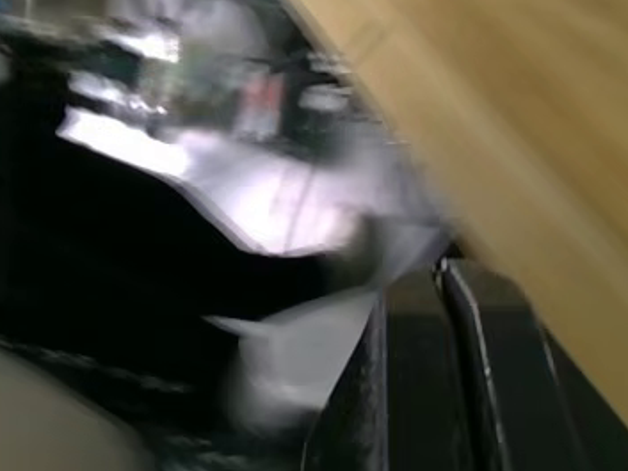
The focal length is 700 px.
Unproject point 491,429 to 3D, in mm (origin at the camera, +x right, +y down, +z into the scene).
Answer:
(16, 18, 62)

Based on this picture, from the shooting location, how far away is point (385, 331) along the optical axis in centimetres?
7.4

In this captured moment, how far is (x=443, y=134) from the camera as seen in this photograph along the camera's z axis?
0.423 meters

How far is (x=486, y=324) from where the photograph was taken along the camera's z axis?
0.071m

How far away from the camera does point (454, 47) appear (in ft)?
1.440

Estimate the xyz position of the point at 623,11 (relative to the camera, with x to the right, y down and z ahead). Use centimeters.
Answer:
(16.0, -11.6, 34.2)

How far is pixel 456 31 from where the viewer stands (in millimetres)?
441

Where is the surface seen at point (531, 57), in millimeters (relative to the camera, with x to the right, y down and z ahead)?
(124, -101, 384)

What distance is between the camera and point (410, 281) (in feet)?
0.289

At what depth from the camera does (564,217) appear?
1.106 ft

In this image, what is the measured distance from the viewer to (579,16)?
365 millimetres

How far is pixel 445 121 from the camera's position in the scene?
0.427m
